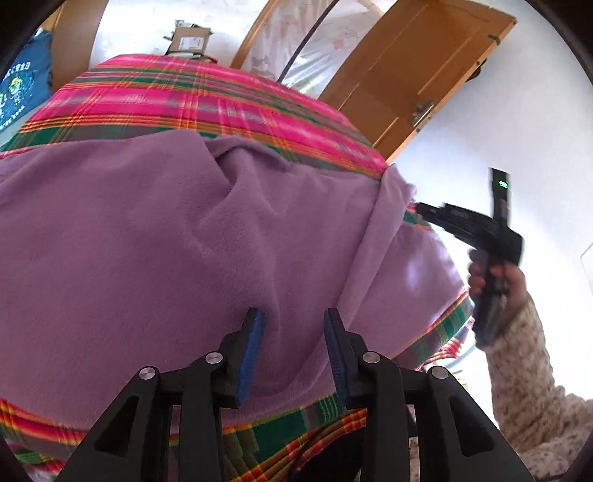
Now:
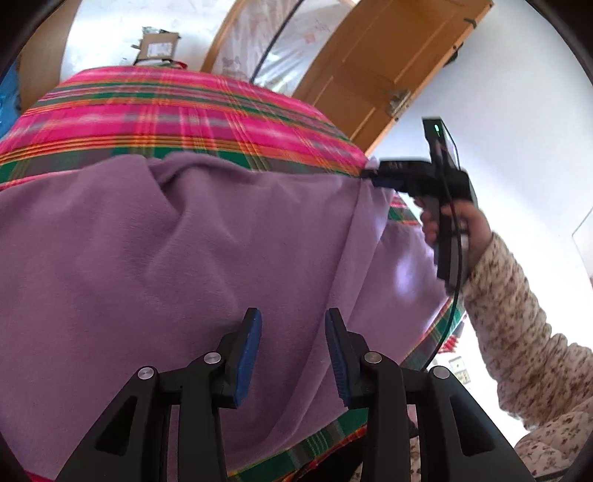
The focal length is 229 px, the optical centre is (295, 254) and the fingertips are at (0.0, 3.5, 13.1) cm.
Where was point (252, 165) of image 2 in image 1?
[287, 157]
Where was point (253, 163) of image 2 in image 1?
[285, 156]
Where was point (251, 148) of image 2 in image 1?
[283, 143]
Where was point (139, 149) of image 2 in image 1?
[183, 130]
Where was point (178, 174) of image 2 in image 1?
[227, 152]
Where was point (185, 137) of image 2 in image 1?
[224, 126]
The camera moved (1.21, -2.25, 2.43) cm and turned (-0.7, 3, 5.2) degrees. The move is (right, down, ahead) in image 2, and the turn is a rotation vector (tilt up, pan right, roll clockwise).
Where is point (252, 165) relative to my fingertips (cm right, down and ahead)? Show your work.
Match in image 1: (287, 157)
Lens distortion: too large to triangulate
Depth by eye ~ 27.0 cm
Right of the camera ~ -5.5 cm
Down from the camera ~ -11.3 cm
Offset = (right, down, depth) - fingertips = (-5.5, -11.3, 27.0) - (0.0, 3.5, 13.1) = (-5.5, -14.8, 13.9) cm
Would closing now pinch that exact spot? no
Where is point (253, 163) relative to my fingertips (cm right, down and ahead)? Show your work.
Match in image 1: (285, 156)
Lens distortion: too large to triangulate
Depth by eye ~ 27.3 cm
Right of the camera ~ -5.4 cm
Down from the camera ~ -11.6 cm
Offset = (right, down, depth) - fingertips = (-5.4, -11.6, 27.3) - (0.0, 3.5, 13.1) = (-5.4, -15.1, 14.2) cm
Would closing now pinch that exact spot? no
